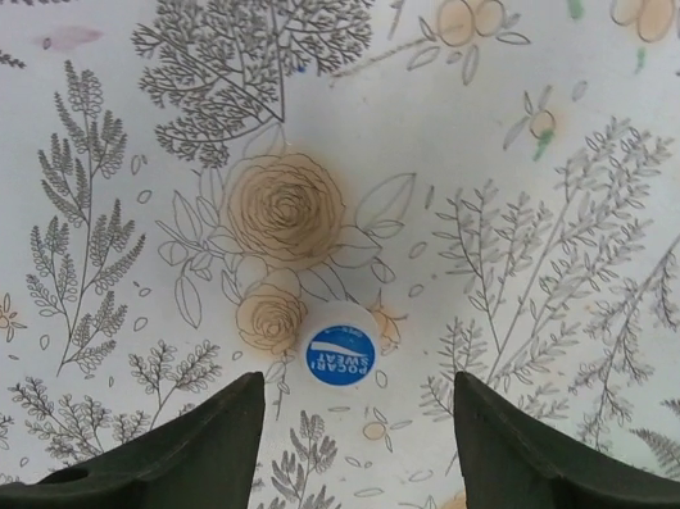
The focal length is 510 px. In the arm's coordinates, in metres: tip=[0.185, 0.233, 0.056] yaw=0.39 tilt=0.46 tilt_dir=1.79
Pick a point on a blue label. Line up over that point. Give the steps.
Blue label: pixel (341, 351)
Going straight down, the gripper lands at: (350, 334)
Gap right in the picture ≈ -0.004 m
Gap up in the picture ≈ -0.007 m
Picture right, in the arm's axes = (cos(yaw), sin(yaw)) = (cos(0.39), sin(0.39)) = (0.925, 0.380)
Picture up, in the arm's axes = (-sin(yaw), cos(yaw)) = (-0.380, 0.925)
Move = gap right × picture right + gap up × picture up = -0.004 × (0.925, 0.380) + (-0.007) × (-0.380, 0.925) = (-0.001, -0.008) m
Goal = tip + move = (0.185, 0.233) + (-0.001, -0.008) = (0.184, 0.225) m
Distance to move = √((-0.001)² + (-0.008)²) = 0.008 m
Already lined up (within 0.02 m)? 0.008 < 0.02, so yes
